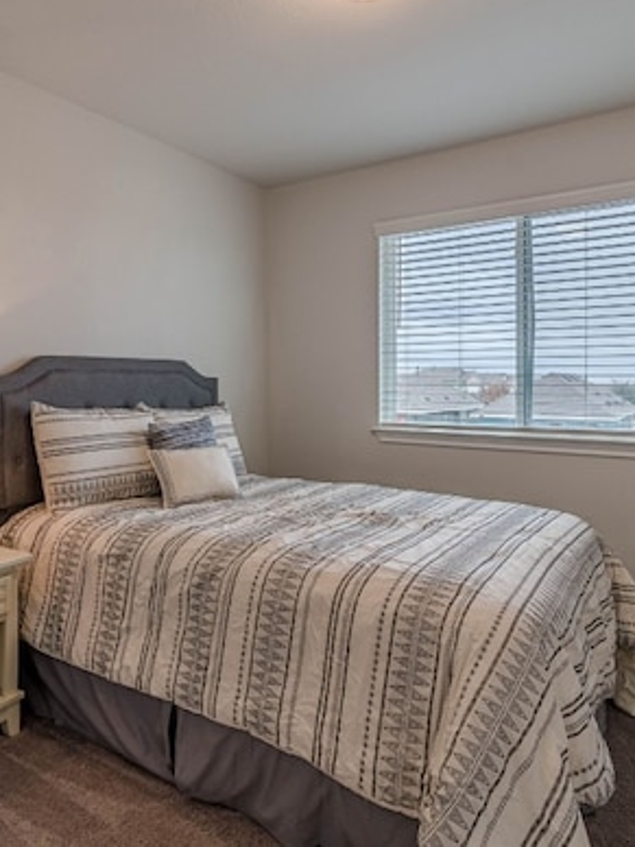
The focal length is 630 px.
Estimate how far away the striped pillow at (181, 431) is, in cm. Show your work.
Edges: (146, 437), (215, 430)
True size ≈ 30.4 cm
Size in the image = √((215 - 146)² + (437 - 430)²) = 69 px
Distance from the camera = focal length · true size / size in the image = 630 · 30.4 / 69 = 277.6 cm
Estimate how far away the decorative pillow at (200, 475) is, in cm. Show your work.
Edges: (156, 475), (237, 476)
True size ≈ 33.8 cm
Size in the image = √((237 - 156)² + (476 - 475)²) = 81 px
Distance from the camera = focal length · true size / size in the image = 630 · 33.8 / 81 = 262.9 cm
